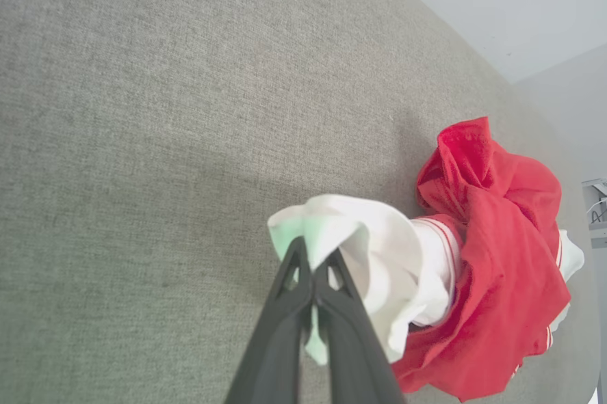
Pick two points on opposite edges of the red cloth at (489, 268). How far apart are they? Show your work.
Actual size: about 17.1 cm
Opposite edges: (472, 398), (505, 150)
Size in pixels = sqrt((505 - 472)^2 + (398 - 150)^2) = 250 px
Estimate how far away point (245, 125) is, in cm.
18.3
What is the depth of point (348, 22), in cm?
25.4
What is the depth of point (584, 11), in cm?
55.3
